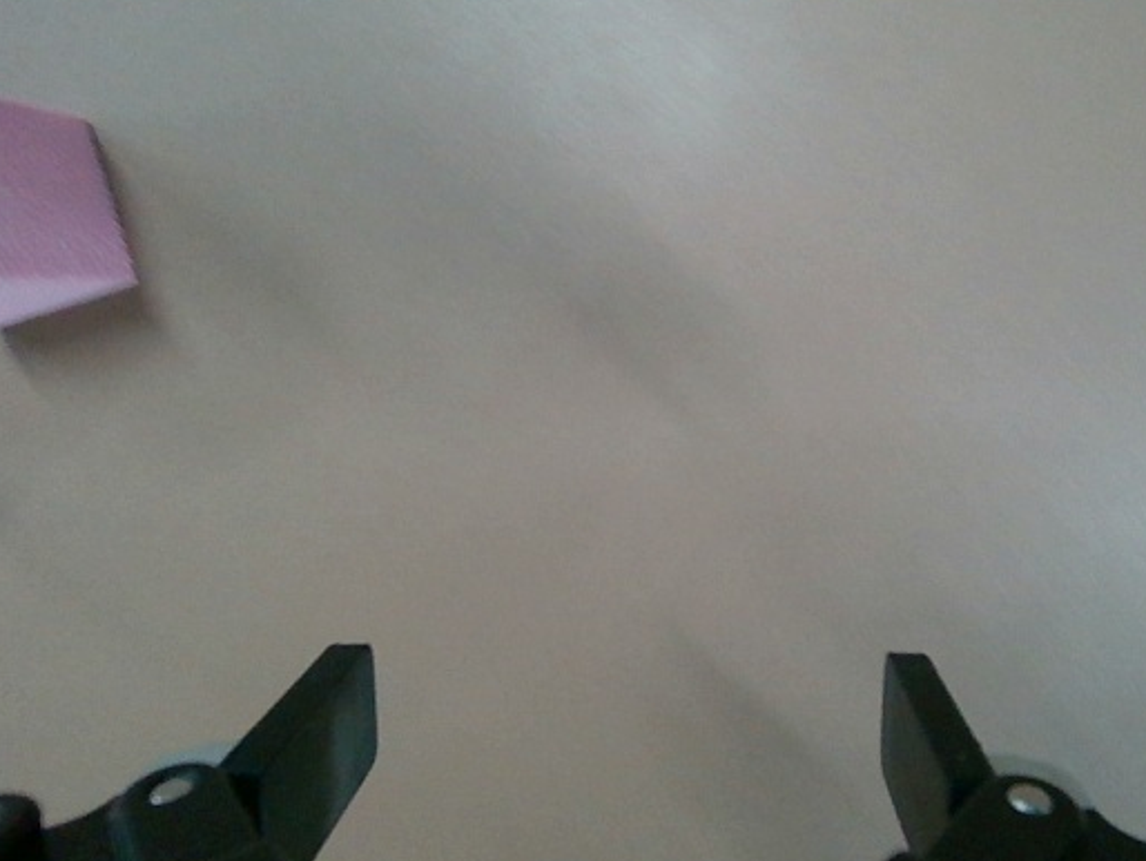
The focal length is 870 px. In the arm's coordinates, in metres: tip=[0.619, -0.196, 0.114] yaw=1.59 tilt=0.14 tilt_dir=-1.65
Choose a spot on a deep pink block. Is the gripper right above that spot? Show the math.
Deep pink block: at (45, 248)
Where the gripper would land: (703, 532)
Offset right in the picture ≈ -0.202 m
Offset up in the picture ≈ 0.096 m
Picture right, in the arm's axes = (cos(yaw), sin(yaw)) = (cos(1.59), sin(1.59)) = (-0.019, 1.000)
Picture up, in the arm's axes = (-sin(yaw), cos(yaw)) = (-1.000, -0.019)
Move = offset right × picture right + offset up × picture up = -0.202 × (-0.019, 1.000) + 0.096 × (-1.000, -0.019) = (-0.092, -0.204) m
Target = tip + move = (0.619, -0.196) + (-0.092, -0.204) = (0.527, -0.400) m
Distance to move = √((-0.092)² + (-0.204)²) = 0.224 m
Lined up (within 0.02 m)? 0.224 ≥ 0.02, so no
